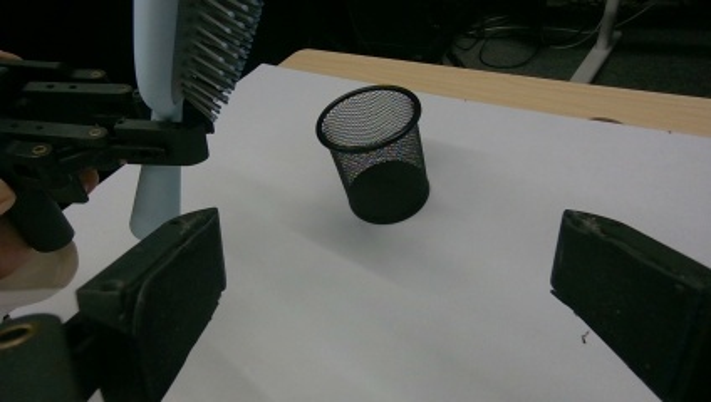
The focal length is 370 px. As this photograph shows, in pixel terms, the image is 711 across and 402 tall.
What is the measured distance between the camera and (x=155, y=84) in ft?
0.486

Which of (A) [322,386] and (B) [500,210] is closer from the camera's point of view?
(A) [322,386]

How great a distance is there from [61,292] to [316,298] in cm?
29.5

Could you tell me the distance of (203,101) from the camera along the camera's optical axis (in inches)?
6.43

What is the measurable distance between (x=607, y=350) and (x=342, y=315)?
0.184 metres

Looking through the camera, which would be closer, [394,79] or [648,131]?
[648,131]

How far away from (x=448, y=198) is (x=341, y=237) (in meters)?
0.110

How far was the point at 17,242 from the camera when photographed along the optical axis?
20.8cm

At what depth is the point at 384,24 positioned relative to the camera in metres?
1.676

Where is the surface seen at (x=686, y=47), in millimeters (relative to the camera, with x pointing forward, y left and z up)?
(1386, -1267, 582)

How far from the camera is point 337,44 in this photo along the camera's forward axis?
1.604 metres

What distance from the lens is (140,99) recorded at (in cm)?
19.8

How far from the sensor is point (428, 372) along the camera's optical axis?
0.827ft

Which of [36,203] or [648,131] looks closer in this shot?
[36,203]

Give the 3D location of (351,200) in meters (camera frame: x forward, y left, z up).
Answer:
(0.349, 0.003, 0.000)

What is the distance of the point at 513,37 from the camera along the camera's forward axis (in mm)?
1731

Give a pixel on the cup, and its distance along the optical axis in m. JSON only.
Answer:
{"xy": [378, 151], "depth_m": 0.283}

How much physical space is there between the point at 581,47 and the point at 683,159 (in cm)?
154.6
